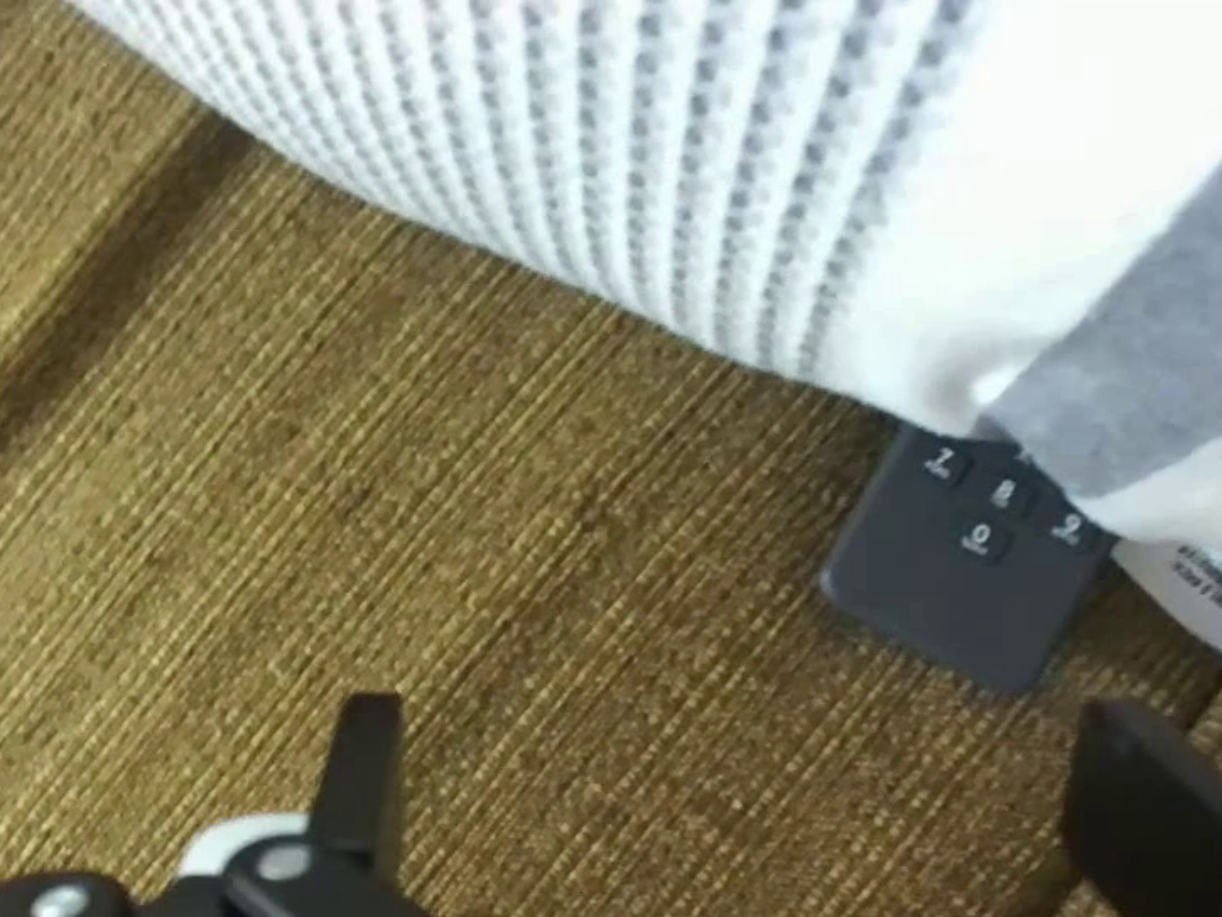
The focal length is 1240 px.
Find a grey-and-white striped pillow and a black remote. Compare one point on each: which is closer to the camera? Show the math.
Grey-and-white striped pillow: at (1182, 321), depth ~ 14.6 cm
Black remote: at (954, 581), depth ~ 23.3 cm
Depths: 14.6 < 23.3
Closer: grey-and-white striped pillow
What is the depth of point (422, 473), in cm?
26.0
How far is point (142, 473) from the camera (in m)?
0.27
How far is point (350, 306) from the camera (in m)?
0.26
